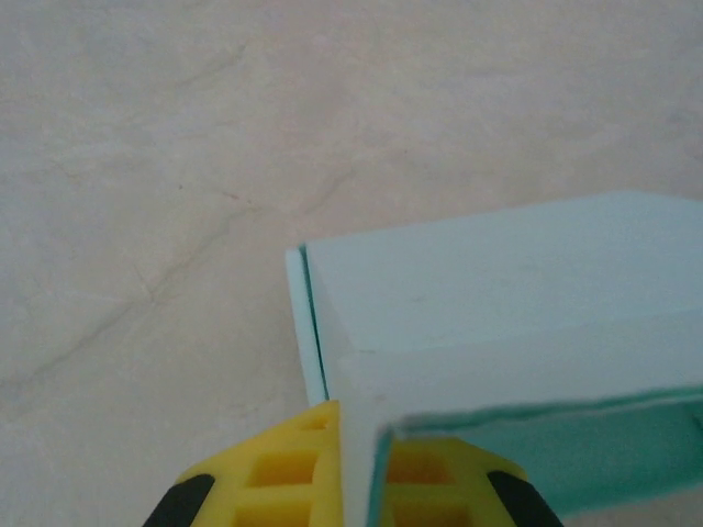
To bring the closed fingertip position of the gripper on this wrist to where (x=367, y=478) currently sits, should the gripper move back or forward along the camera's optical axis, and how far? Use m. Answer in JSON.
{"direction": "back", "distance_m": 0.032}

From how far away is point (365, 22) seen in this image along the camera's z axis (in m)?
0.321

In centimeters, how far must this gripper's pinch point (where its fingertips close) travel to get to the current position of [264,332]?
10.5

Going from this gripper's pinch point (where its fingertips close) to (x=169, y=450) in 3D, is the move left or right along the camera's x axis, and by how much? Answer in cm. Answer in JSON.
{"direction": "left", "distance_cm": 6.9}

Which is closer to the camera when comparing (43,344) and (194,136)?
(43,344)

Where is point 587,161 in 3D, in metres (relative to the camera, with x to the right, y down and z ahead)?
(0.140, -0.060, 0.248)

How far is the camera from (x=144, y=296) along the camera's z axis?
0.657 feet

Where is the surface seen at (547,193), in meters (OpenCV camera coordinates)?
(0.111, -0.039, 0.235)

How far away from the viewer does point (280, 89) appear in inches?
10.99

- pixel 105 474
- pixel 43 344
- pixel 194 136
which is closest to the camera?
pixel 105 474

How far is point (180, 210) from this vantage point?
0.227 m

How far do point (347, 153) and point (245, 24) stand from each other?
15.3cm

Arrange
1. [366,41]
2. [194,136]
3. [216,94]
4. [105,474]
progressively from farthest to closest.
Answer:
1. [366,41]
2. [216,94]
3. [194,136]
4. [105,474]

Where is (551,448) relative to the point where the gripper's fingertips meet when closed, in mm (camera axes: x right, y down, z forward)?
(77, 34, 68)

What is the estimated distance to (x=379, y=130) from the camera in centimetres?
26.0

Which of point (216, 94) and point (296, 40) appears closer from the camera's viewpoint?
point (216, 94)

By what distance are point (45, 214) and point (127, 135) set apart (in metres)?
0.066

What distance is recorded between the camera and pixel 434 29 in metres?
0.318

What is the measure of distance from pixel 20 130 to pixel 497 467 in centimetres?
31.3

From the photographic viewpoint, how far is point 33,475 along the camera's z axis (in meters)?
0.161

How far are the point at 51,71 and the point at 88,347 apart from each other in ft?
0.698

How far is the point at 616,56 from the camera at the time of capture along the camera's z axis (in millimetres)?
302

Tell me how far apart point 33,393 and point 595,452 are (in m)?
0.224

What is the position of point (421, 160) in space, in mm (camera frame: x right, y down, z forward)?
(44, -60, 247)

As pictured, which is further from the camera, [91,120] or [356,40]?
[356,40]

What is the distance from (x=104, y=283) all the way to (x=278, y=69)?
17.9 cm

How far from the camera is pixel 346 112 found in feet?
0.879
